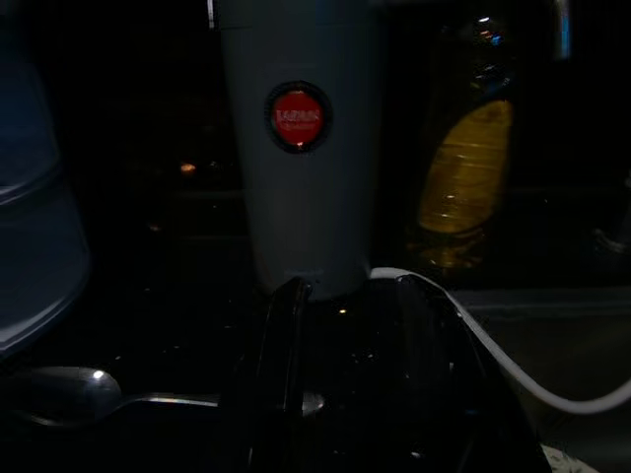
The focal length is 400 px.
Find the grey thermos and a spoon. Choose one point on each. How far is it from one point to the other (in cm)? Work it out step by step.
Grey thermos: pixel (297, 148), depth ≈ 27.2 cm
Spoon: pixel (59, 393), depth ≈ 24.9 cm
Difference across the image ≈ 21.7 cm
Depth difference = 27.2 - 24.9 = 2.3 cm
Total distance = √(difference across the image² + depth difference²) = √(21.7² + 2.3²) = 21.8 cm
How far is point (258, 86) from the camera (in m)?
0.261
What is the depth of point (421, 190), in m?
0.389
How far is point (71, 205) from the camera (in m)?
0.345
